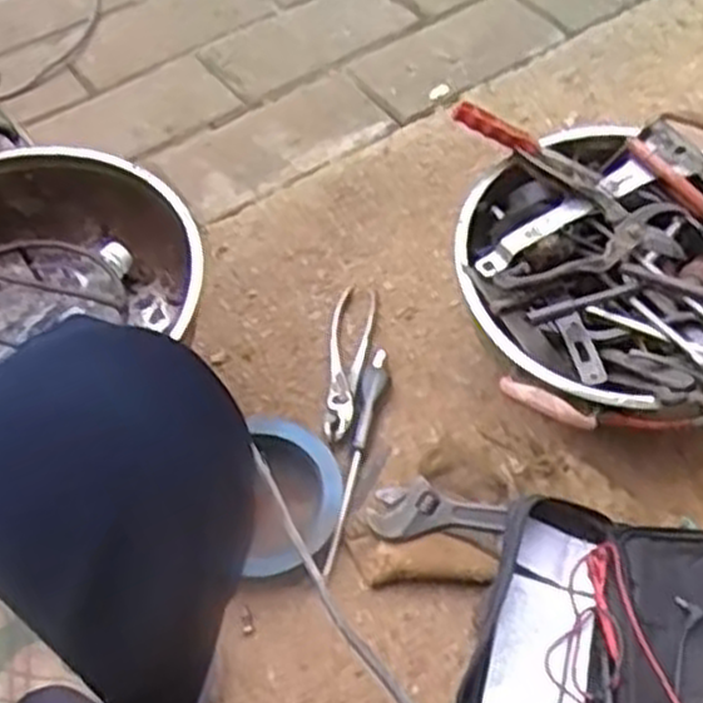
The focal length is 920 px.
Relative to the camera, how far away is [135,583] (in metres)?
0.426

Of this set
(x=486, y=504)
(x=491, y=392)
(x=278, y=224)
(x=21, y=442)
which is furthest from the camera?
(x=278, y=224)

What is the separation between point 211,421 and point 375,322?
0.623 metres

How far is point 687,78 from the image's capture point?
1.264 metres

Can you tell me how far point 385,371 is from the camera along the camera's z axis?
3.212ft

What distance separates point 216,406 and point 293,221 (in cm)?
73.6

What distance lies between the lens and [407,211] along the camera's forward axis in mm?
1133

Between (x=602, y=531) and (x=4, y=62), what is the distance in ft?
3.334

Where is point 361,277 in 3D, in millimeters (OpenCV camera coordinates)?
(12, -86, 1075)

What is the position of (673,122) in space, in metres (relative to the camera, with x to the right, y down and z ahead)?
(0.335, -0.238, 0.959)

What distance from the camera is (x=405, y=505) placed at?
34.35 inches

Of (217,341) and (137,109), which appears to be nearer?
(217,341)

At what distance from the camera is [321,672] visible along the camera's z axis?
2.656 ft

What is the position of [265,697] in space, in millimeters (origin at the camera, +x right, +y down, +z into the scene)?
(-75, 301, 798)

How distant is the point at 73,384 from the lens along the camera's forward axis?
0.396m

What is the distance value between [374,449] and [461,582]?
164mm

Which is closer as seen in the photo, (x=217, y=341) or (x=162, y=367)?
(x=162, y=367)

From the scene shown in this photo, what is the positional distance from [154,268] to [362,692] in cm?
47.1

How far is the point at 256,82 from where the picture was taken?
129.1cm

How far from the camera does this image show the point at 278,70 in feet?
4.274

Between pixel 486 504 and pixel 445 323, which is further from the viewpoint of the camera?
pixel 445 323

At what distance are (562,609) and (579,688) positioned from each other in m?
0.066

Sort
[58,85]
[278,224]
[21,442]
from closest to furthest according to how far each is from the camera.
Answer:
[21,442] < [278,224] < [58,85]
